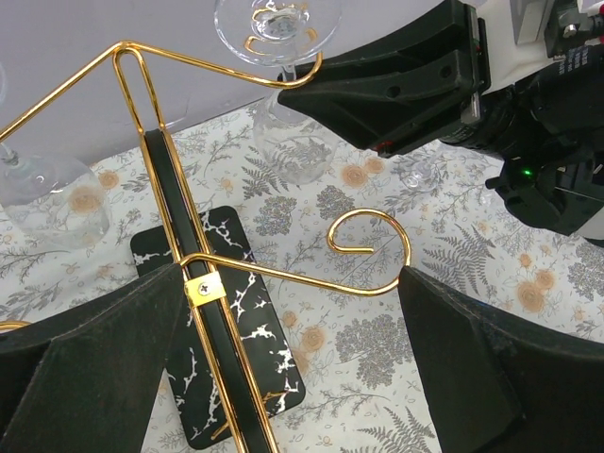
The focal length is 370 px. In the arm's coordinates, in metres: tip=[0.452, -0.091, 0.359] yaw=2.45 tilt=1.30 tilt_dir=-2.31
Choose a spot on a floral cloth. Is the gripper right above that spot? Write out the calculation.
Floral cloth: pixel (363, 405)
Going straight down, the gripper lands at: (251, 352)
Offset right in the image: about 0.141 m
Offset up in the image: about -0.057 m
Image right, in the arm's axes = (cos(yaw), sin(yaw)) = (cos(2.45), sin(2.45)) = (-0.770, 0.638)
Image up, in the arm's axes = (-sin(yaw), cos(yaw)) = (-0.638, -0.770)
Move = offset right * image right + offset up * image up = 0.141 * (-0.770, 0.638) + (-0.057) * (-0.638, -0.770) = (-0.072, 0.134) m
Target = tip + move = (0.452, -0.091) + (-0.072, 0.134) = (0.380, 0.043) m
Length of the move = sqrt((-0.072)^2 + 0.134^2) = 0.152 m
Lined up (within 0.02 m)? 0.152 >= 0.02, so no
